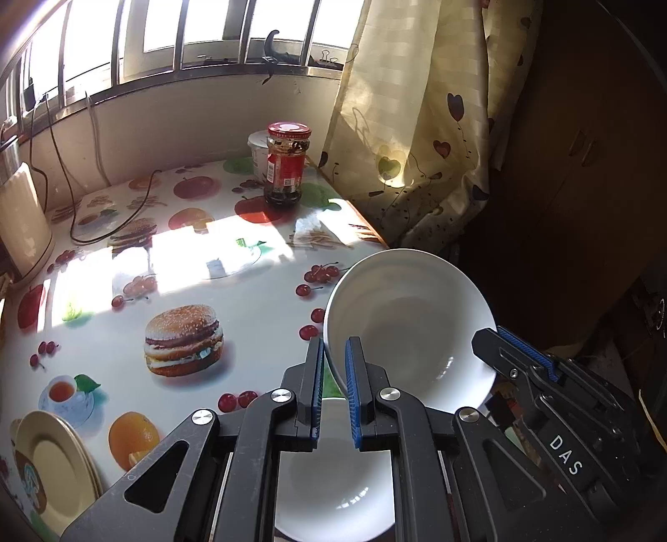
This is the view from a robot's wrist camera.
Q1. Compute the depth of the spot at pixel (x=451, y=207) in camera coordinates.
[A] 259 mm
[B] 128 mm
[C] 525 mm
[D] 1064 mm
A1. C

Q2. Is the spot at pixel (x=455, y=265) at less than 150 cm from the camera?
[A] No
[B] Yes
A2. B

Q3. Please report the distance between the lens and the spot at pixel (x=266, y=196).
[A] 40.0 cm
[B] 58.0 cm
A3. A

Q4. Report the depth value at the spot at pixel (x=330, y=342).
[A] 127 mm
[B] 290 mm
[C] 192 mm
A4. A

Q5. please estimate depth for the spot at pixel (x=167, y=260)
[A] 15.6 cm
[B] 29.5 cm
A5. B

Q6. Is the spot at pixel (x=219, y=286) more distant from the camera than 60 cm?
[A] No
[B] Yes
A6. A

